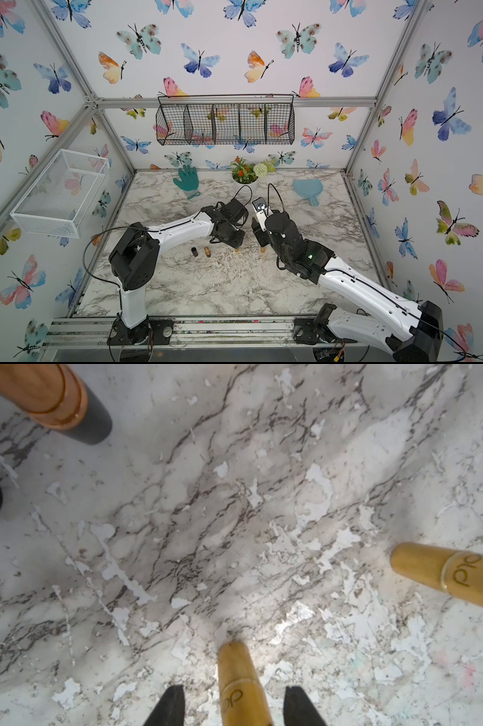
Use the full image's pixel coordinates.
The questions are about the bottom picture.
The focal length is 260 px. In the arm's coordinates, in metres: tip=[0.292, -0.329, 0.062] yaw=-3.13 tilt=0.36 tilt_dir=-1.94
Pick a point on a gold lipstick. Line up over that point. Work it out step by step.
Gold lipstick: pixel (245, 715)
Spot straight below the gripper: (225, 662)
Offset right in the image: about 0.004 m
Offset up in the image: about -0.004 m
Image right, in the arm's axes = (cos(yaw), sin(yaw)) = (cos(-3.13), sin(-3.13)) = (-1.000, -0.012)
Image up, in the arm's axes = (-sin(yaw), cos(yaw)) = (0.012, -1.000)
Move = offset right * image right + offset up * image up = 0.004 * (-1.000, -0.012) + (-0.004) * (0.012, -1.000) = (-0.004, 0.004) m
Goal = tip + move = (0.292, -0.329) + (-0.004, 0.004) = (0.288, -0.325) m
Length of the move = sqrt((-0.004)^2 + 0.004^2) = 0.006 m
Lined up before moving (within 0.02 m)? 0.006 < 0.02, so yes
